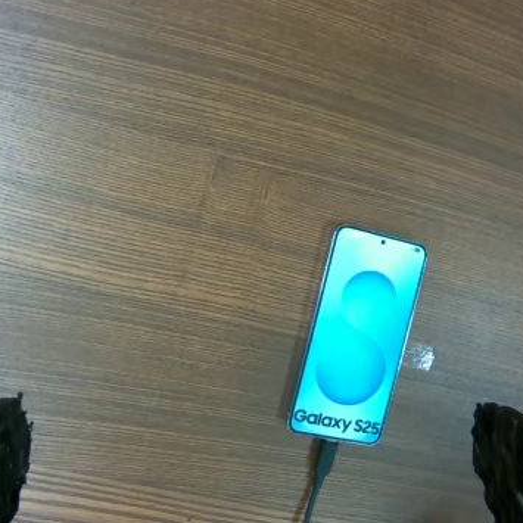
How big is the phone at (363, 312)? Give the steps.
Physical size: about 14.6 cm
Endpoints: (332, 439), (383, 235)
Apparent size = sqrt((383 - 332)^2 + (439 - 235)^2) = 210 px
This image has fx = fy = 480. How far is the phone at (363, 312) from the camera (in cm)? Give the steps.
Distance from the camera = focal length * physical size / apparent size = 480 * 14.6 / 210 = 33.4 cm
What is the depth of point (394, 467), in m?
0.350
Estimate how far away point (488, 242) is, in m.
0.354
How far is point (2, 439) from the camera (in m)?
0.086
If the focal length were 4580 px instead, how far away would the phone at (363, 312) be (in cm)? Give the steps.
Distance from the camera = focal length * physical size / apparent size = 4580 * 14.6 / 210 = 318.4 cm
